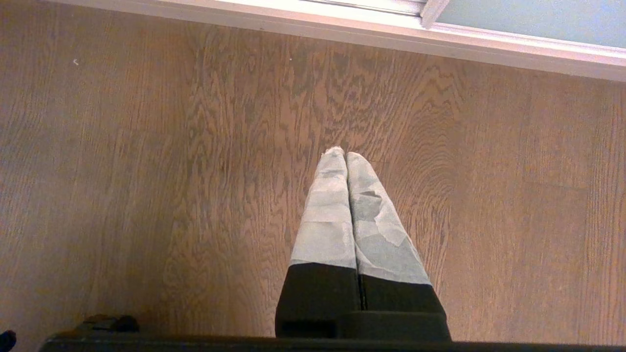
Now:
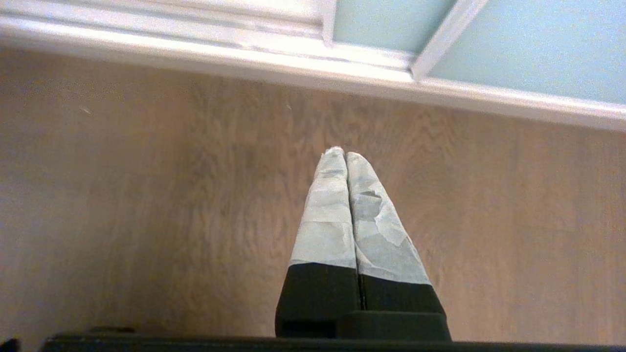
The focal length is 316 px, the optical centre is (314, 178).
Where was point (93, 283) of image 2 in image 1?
[93, 240]
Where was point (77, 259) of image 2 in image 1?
[75, 216]
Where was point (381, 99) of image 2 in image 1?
[387, 49]
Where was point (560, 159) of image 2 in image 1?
[574, 114]
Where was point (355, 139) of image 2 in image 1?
[359, 91]
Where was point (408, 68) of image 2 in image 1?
[417, 14]
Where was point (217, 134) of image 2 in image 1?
[215, 87]
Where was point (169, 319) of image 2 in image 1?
[170, 275]
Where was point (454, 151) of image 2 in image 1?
[463, 105]
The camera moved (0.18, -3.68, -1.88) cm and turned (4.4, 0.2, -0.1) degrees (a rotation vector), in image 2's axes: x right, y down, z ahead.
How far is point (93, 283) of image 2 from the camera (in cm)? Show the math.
Same point in image 1: (93, 240)
Lens distortion: small
Corrected for the turn = (93, 240) rotated by (-4.4, -0.2, 0.1) degrees = (87, 265)
Shift in y = 265 - 283 = -18 px
Pixels from centre = 265 - 178 = 87 px
Depth = (focal length * move down - pixels from centre * move ahead) / shift = (316 * (-3.68) - 87 * (-1.88)) / (-18) = (-1162.88 - (-163.56)) / (-18) = -999.32 / (-18) = 55.5 cm
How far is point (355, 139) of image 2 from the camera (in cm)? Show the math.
Same point in image 1: (359, 91)
Lens distortion: small
Corrected for the turn = (359, 91) rotated by (-4.4, -0.2, 0.1) degrees = (357, 117)
Shift in y = 117 - 139 = -22 px
Pixels from centre = 117 - 178 = -61 px
Depth = (focal length * move down - pixels from centre * move ahead) / shift = (316 * (-3.68) - (-61) * (-1.88)) / (-22) = (-1162.88 - 114.68) / (-22) = -1277.56 / (-22) = 58.1 cm
